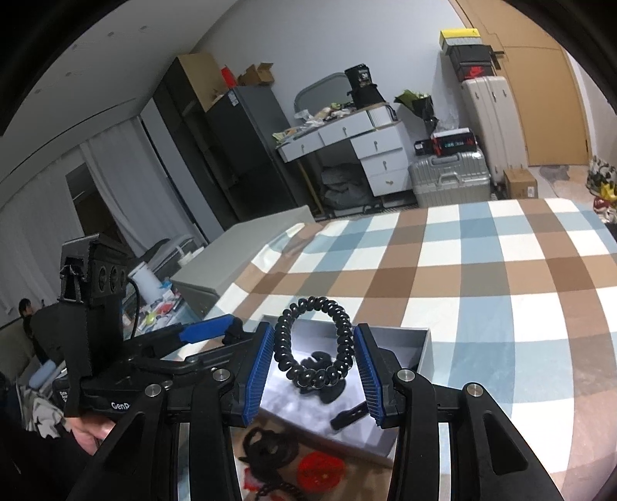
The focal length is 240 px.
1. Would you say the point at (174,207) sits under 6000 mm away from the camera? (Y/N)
Y
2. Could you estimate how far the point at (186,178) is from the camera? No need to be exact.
2532 mm
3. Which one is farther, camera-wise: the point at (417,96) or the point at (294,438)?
the point at (417,96)
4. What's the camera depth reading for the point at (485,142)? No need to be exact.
984 mm
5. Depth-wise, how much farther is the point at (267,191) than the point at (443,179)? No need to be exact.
950 mm
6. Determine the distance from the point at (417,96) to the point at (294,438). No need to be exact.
1811 mm
